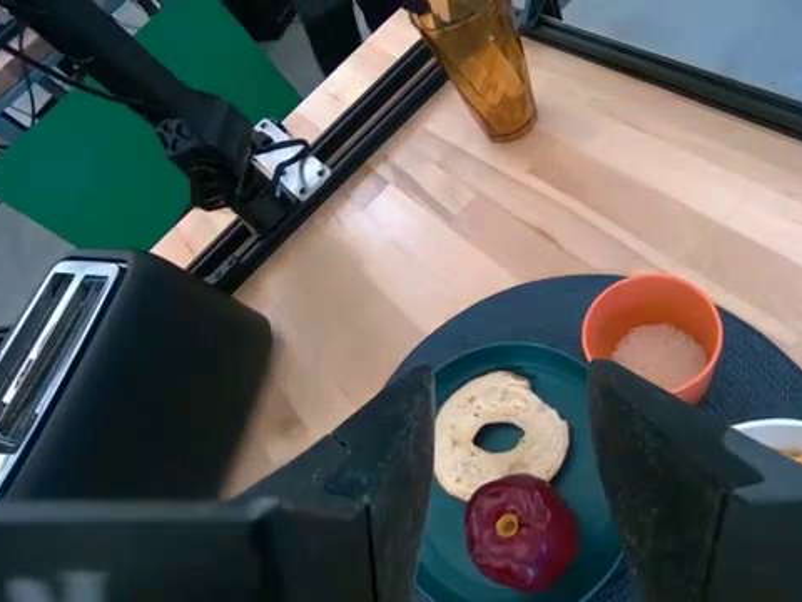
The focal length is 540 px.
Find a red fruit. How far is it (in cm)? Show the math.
Location: (518, 515)
Edges: (466, 534), (577, 534)
Size in pixels = 577 − 466 = 111 px
Real size ≈ 6.8 cm
Depth = focal length × real size ÷ size in pixels = 540 × 6.8 ÷ 111 = 33.1 cm
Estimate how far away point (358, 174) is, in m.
0.657
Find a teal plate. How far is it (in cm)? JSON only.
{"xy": [600, 550], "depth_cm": 35.5}
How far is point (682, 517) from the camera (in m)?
0.070
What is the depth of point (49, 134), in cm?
147.1
